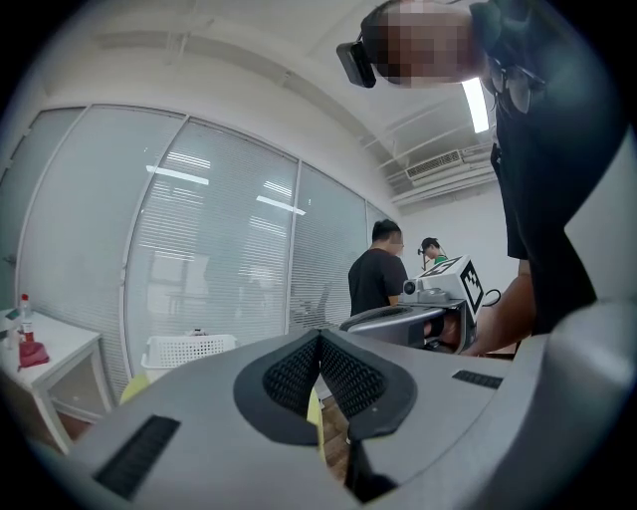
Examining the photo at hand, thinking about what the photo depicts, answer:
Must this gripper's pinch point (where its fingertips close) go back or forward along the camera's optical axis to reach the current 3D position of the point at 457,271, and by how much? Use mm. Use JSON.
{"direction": "forward", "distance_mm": 20}

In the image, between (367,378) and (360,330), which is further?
(360,330)

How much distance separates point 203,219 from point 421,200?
3204 millimetres

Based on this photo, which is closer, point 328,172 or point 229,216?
point 229,216

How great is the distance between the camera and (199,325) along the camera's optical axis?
0.724 meters

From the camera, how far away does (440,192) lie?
1.910 m

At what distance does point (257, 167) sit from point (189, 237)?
738mm

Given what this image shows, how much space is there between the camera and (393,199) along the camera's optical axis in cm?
248.2

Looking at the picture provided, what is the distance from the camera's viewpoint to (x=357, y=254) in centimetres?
167.2

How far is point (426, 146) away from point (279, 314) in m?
3.190

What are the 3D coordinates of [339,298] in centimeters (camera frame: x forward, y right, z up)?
(142.0, 19.8, -40.1)

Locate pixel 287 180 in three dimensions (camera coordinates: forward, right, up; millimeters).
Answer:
(1217, -283, 670)

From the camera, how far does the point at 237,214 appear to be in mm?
943

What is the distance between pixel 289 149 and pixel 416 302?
63.64 inches

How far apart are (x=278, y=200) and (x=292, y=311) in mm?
881

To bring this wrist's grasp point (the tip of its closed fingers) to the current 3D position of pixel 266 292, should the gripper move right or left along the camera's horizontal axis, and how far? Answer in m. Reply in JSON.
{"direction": "left", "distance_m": 0.384}

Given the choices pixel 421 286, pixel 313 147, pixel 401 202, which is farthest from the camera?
pixel 401 202

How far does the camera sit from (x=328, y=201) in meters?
1.493

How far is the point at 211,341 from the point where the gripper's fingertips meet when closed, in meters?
0.711

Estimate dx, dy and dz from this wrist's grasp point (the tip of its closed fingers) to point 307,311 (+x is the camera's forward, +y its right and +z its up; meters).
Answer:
(1.073, -0.109, -0.390)

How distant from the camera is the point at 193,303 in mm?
724

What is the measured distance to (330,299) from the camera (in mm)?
1352

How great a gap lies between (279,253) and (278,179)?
0.632 m

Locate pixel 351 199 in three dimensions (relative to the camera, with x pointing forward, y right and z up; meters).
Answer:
(1.749, 0.396, 0.704)

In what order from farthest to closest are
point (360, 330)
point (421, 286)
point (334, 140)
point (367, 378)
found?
1. point (334, 140)
2. point (421, 286)
3. point (360, 330)
4. point (367, 378)

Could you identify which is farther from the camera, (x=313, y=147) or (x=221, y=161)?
(x=313, y=147)

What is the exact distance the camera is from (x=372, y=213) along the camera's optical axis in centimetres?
200.7
